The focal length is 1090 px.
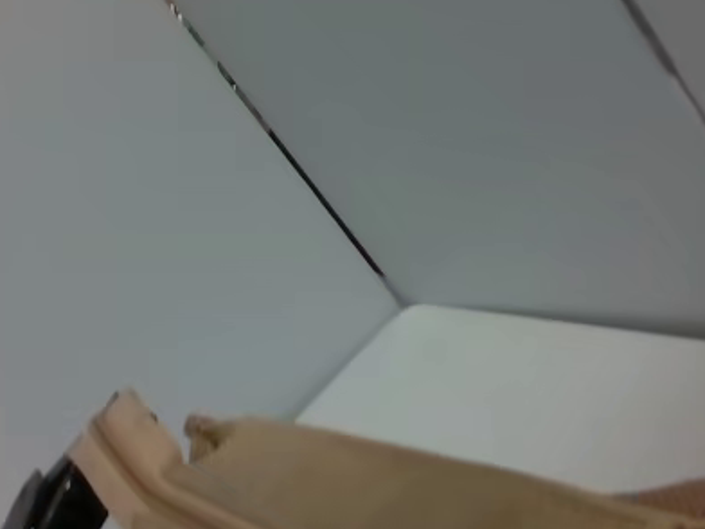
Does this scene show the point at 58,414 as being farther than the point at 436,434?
Yes

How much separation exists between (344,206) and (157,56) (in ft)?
0.591

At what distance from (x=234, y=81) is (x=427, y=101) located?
0.734 feet

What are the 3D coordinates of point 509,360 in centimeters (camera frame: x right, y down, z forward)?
(10.2, 6.2, 71.7)

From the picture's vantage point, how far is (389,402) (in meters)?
0.773

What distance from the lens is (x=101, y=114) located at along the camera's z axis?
783 mm

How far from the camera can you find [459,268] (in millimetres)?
772

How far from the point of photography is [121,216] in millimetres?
793

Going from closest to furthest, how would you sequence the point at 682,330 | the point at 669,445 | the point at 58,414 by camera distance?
the point at 669,445 → the point at 682,330 → the point at 58,414

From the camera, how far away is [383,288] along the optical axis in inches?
34.48

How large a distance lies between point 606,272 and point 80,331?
1.236ft

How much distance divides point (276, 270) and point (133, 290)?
11.2 cm

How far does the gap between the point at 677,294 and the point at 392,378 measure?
0.813 feet

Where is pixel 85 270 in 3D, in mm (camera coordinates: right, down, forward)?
(-194, 5, 785)

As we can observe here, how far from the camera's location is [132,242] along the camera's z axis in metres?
0.798

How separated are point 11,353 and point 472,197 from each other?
34.4 centimetres

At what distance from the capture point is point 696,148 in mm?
511

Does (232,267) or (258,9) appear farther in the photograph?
(232,267)

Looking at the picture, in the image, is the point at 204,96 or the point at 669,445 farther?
the point at 204,96

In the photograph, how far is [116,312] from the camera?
2.613 ft

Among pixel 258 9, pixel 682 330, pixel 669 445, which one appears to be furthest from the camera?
pixel 258 9

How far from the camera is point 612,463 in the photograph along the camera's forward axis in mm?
576

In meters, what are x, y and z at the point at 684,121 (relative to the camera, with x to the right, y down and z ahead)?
(0.151, -0.066, 0.504)
